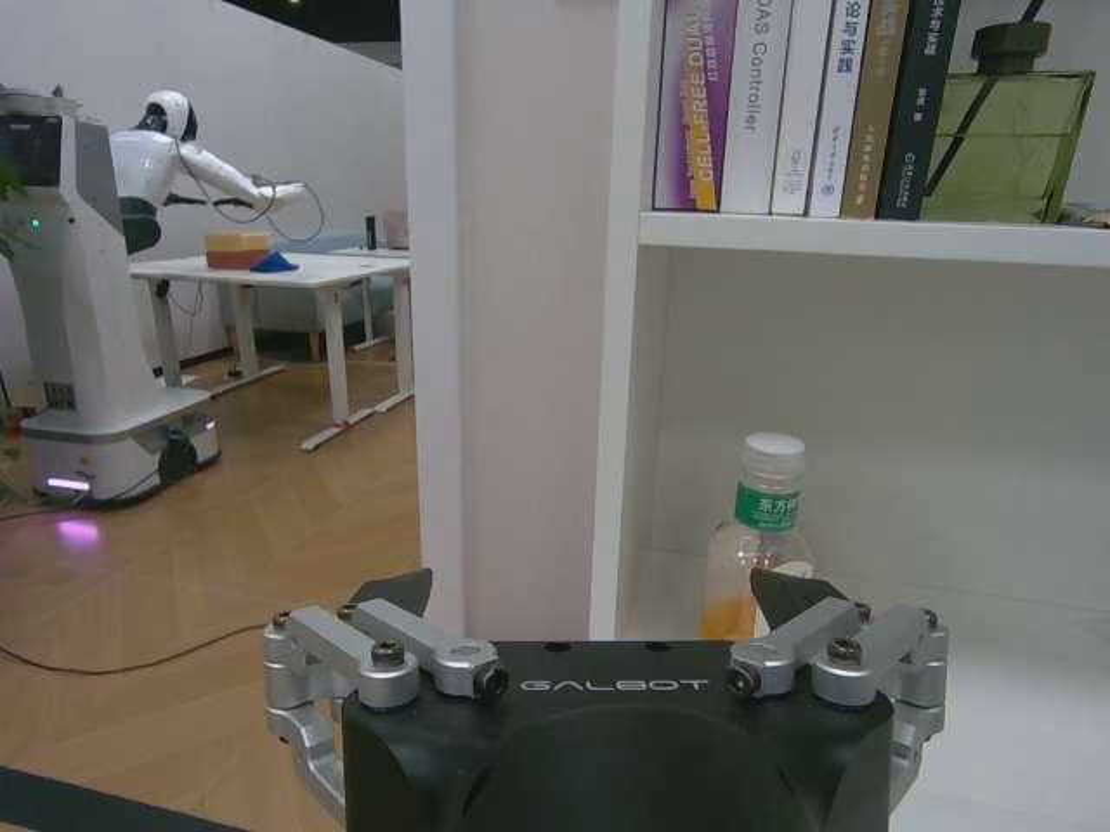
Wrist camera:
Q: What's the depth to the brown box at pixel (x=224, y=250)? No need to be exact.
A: about 2896 millimeters
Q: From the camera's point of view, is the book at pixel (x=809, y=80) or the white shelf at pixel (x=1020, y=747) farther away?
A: the white shelf
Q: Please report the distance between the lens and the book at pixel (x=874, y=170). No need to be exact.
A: about 400 millimeters
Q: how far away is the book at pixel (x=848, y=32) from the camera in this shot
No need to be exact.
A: about 383 millimeters
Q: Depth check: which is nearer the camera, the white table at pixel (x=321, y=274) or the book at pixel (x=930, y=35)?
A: the book
